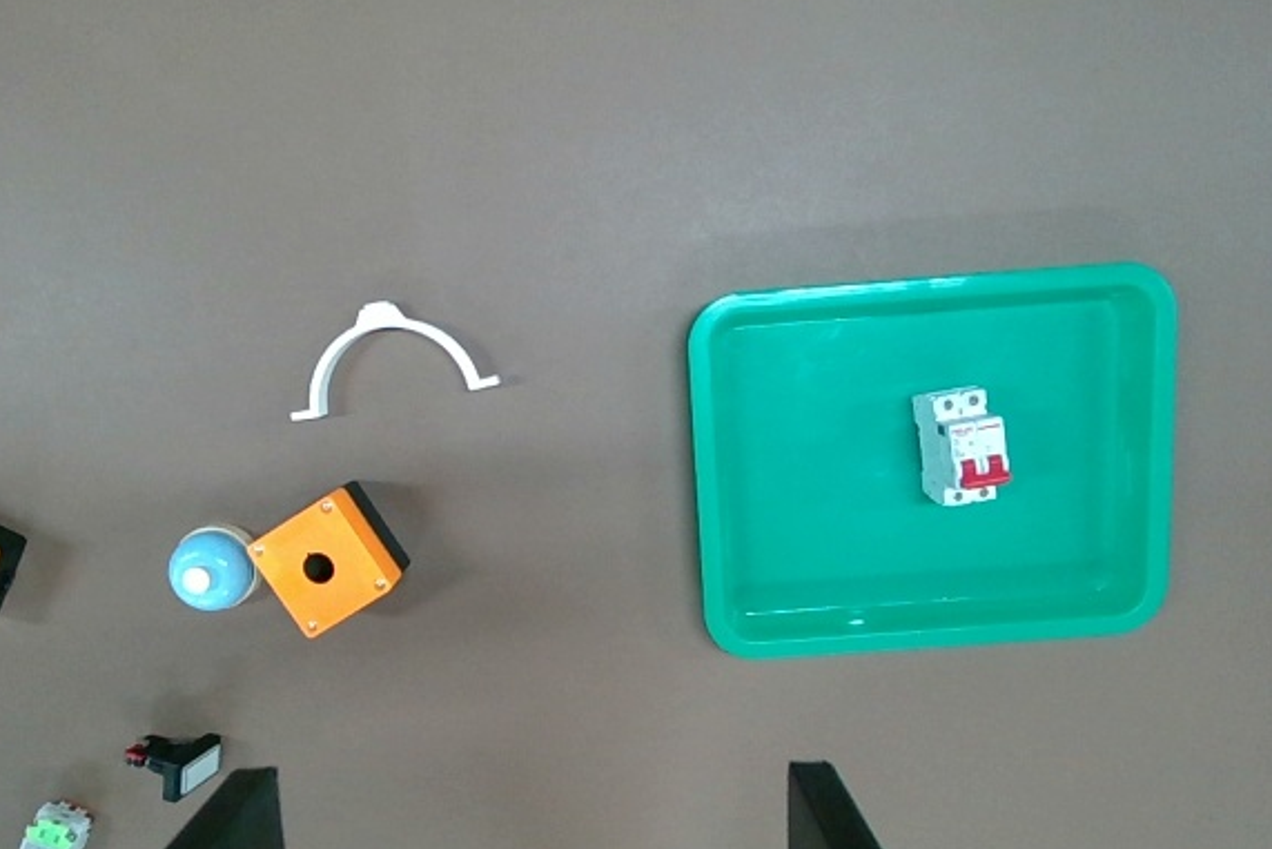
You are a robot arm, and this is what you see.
Is the white bracket seen at column 379, row 317's pixel x-coordinate greater than half the image width? Return JSON. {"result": "no"}
If the white bracket seen at column 379, row 317 were slid sideways to the nearer side edge of the photo, which edge would it reach, left or right? Return JSON. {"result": "left"}
